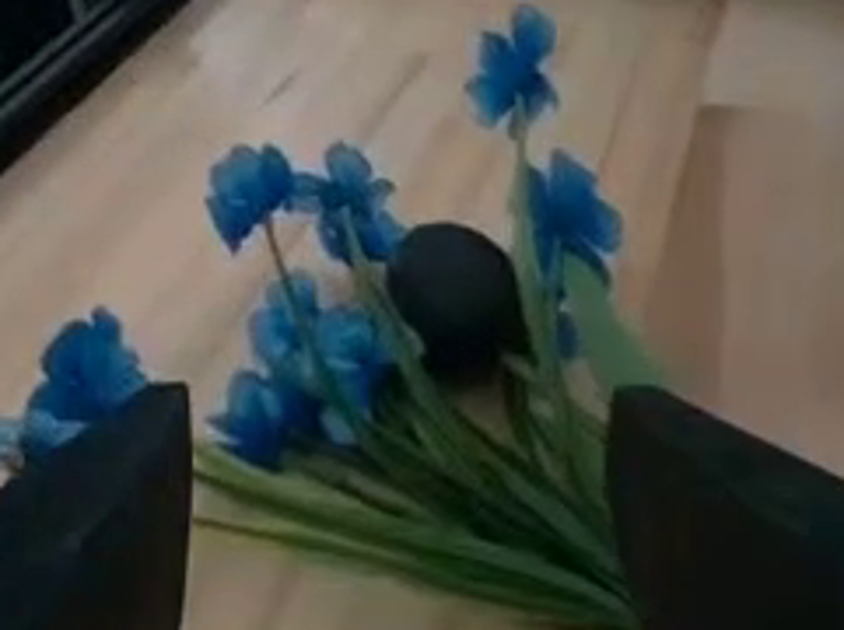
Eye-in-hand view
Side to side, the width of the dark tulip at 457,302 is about 3.0cm.
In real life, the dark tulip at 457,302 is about 4.4cm long.
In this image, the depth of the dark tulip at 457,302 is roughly 29.5cm.
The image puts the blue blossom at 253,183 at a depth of 30.1cm.
